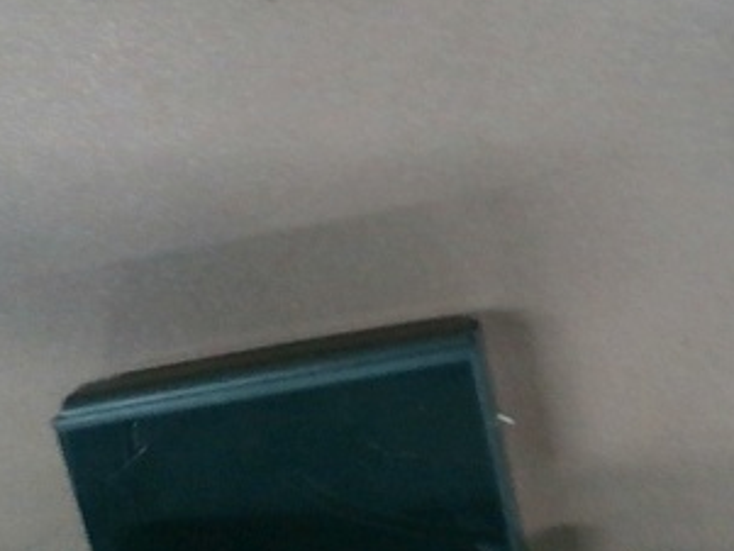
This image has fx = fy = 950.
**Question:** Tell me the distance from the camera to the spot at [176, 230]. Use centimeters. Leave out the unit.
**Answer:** 16.2

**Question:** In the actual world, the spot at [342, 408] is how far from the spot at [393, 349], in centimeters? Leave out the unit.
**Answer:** 1.2

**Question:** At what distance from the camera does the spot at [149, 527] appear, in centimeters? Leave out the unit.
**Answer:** 15.1

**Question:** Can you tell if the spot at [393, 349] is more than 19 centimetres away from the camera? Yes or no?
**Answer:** no

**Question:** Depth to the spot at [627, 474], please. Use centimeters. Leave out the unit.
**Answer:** 15.8

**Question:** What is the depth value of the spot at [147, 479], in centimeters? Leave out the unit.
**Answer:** 14.9

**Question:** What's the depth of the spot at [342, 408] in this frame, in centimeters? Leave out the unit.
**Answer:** 14.4

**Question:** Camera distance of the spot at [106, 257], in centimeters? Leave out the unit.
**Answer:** 16.5

